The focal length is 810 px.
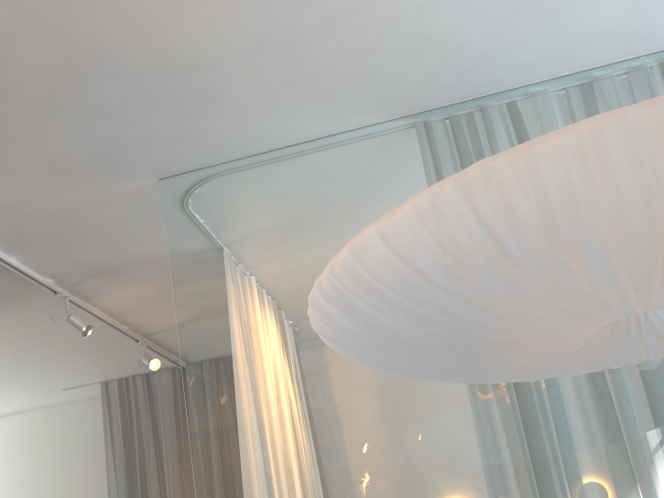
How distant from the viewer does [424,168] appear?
3.35 meters

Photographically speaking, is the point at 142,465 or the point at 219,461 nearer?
the point at 219,461

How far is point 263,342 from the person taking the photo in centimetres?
321

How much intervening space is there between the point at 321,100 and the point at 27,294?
7.47 ft

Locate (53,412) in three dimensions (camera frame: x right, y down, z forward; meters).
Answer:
(-2.41, 1.41, 6.81)

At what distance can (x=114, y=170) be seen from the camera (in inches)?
135

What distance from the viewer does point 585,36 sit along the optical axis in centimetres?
315

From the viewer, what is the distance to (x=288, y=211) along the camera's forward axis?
3394mm

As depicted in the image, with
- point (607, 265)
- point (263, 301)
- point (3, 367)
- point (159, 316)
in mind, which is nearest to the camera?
point (607, 265)

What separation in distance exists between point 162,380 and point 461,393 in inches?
151

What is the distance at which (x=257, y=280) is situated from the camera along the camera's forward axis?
3311 mm

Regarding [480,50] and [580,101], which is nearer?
[480,50]

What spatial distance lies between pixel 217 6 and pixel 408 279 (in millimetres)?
1474

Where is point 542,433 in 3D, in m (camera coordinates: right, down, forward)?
(0.76, 0.66, 2.91)

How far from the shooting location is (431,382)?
3.04m

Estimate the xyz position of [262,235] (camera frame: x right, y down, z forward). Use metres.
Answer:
(-0.29, -0.05, 3.38)

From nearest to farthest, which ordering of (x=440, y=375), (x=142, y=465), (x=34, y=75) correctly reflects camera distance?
(x=440, y=375) < (x=34, y=75) < (x=142, y=465)

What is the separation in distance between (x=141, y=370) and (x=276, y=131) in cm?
355

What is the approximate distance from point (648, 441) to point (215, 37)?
203cm

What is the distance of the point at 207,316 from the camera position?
3297 millimetres

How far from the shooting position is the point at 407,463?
2953 mm

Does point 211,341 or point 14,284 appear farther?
point 14,284

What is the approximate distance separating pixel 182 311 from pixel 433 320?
1.90 m
